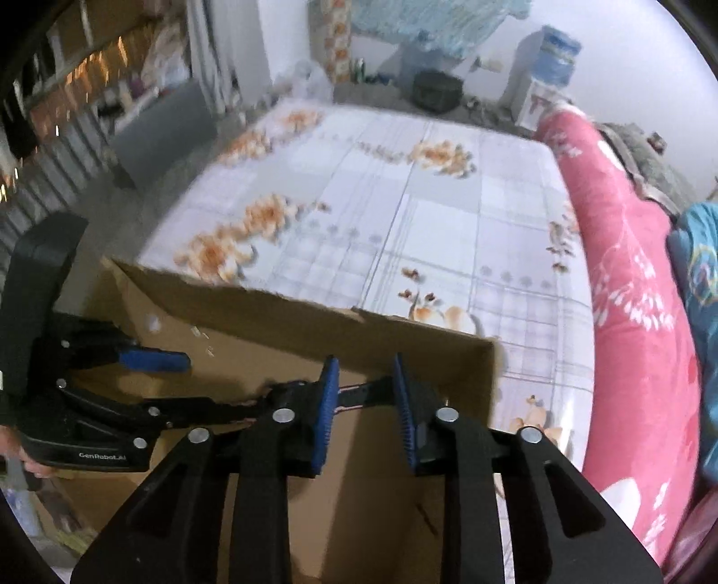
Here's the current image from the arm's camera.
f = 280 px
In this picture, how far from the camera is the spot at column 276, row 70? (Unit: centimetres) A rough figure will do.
112
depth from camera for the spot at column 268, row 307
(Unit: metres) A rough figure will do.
0.16
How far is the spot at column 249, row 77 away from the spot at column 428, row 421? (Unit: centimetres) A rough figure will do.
177
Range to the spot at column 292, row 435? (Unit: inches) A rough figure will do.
3
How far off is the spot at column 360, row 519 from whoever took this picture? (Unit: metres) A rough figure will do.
0.17
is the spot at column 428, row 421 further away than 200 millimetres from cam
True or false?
False
